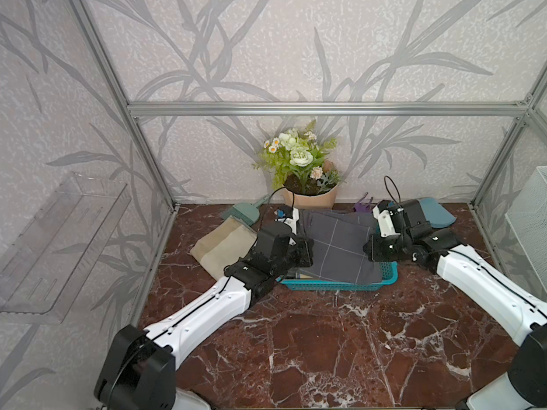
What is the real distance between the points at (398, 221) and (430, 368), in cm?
44.3
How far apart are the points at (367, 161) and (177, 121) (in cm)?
64.3
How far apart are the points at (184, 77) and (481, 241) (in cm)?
109.2
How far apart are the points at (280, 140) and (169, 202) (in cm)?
58.2
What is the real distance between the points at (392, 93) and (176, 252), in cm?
85.6
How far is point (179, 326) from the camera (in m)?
0.475
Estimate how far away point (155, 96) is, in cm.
95.0
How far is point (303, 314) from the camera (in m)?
0.953
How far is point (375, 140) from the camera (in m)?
1.082
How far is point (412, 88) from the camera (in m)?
0.945
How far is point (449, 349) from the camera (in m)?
0.878
